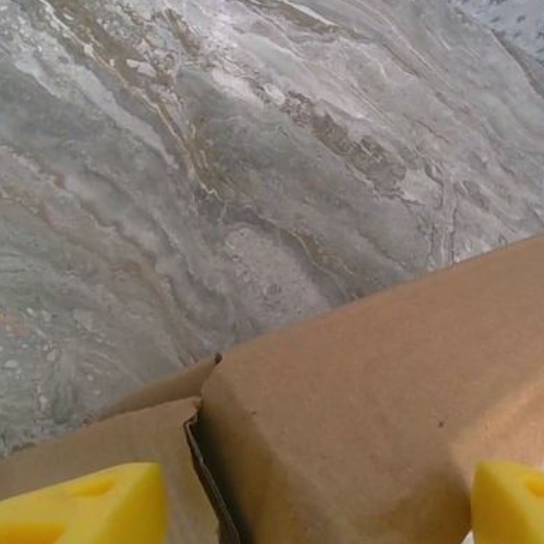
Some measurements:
The left/right displacement of the cardboard seen at (x=344, y=431) relative to the tool tip is 0.5 cm to the right.
